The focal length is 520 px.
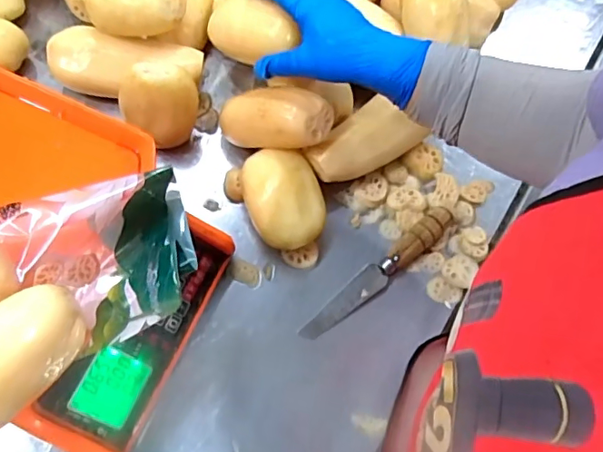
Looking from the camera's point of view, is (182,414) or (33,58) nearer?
(182,414)

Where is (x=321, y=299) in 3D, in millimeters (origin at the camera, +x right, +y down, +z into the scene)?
(20, 77, 552)

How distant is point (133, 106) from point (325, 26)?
0.676ft

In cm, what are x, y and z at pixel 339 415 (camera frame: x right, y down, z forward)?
(3.6, 18.2, 50.6)

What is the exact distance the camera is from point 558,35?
78.5 centimetres

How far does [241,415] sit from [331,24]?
1.230 feet

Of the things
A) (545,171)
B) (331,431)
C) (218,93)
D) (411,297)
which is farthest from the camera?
(218,93)

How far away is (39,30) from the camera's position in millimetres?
646

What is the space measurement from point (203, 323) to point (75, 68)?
1.016 feet

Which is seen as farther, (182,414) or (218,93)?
(218,93)

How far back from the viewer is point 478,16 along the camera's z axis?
64.5 centimetres

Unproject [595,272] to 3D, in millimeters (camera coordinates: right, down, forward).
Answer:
(125, 20, 230)

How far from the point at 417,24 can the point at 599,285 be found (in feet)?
1.416

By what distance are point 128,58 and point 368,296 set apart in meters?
0.365

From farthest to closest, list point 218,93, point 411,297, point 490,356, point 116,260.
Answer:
point 218,93 > point 411,297 > point 116,260 > point 490,356

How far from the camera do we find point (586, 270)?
0.234 m

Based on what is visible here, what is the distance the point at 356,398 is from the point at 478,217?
24.2 centimetres

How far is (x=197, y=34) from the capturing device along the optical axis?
1.953ft

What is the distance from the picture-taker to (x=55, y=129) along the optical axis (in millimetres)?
461

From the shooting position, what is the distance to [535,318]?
9.57 inches

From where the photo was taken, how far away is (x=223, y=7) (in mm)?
542

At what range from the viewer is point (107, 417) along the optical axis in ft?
1.447

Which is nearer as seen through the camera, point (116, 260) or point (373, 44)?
point (116, 260)
